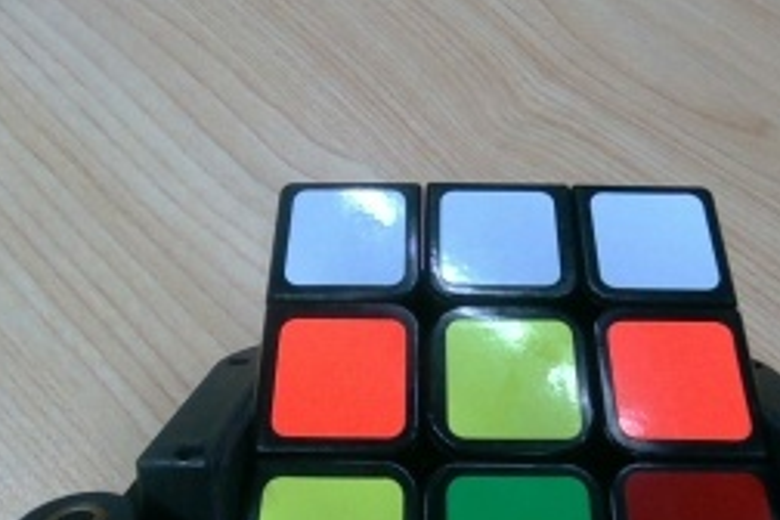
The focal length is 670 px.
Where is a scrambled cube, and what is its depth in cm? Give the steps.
Pixel: (509, 410)
Endpoints: (258, 417), (759, 425)
Size in the image = √((759 - 258)² + (425 - 417)²) = 501 px
Actual size ≈ 5.5 cm
Distance = focal length × actual size / size in the image = 670 × 5.5 / 501 = 7.4 cm
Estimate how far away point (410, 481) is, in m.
0.071
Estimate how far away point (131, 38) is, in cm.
18.5
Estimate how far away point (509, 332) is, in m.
0.075
